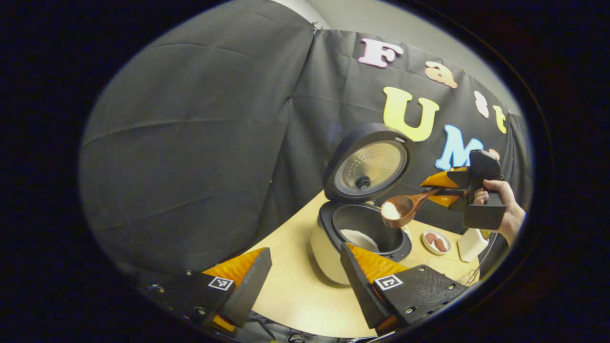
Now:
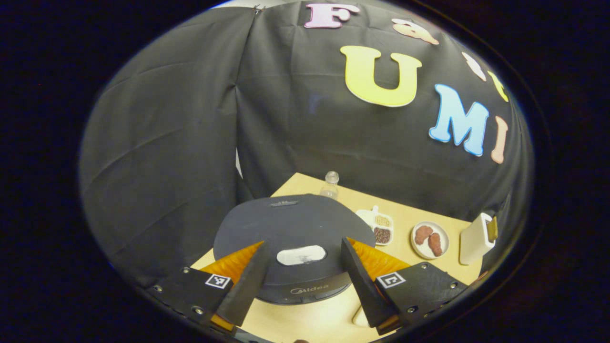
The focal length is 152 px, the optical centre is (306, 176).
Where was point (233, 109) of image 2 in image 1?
[286, 119]
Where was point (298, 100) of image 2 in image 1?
[344, 125]
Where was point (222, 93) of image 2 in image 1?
[280, 102]
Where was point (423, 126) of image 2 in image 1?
[432, 157]
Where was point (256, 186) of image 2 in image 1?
[282, 193]
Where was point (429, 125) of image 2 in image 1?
[436, 157]
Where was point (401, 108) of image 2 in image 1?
[418, 142]
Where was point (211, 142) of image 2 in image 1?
[260, 143]
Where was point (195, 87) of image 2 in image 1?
[261, 89]
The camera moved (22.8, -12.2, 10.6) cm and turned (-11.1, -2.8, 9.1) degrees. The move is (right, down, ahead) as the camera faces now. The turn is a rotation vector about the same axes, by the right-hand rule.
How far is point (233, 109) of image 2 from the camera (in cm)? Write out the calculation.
Same point in image 1: (286, 119)
Lens distortion: too large to triangulate
Estimated depth ≈ 68.2 cm
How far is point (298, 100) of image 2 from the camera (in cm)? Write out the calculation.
Same point in image 1: (344, 125)
Lens distortion: too large to triangulate
Estimated depth ≈ 62.0 cm
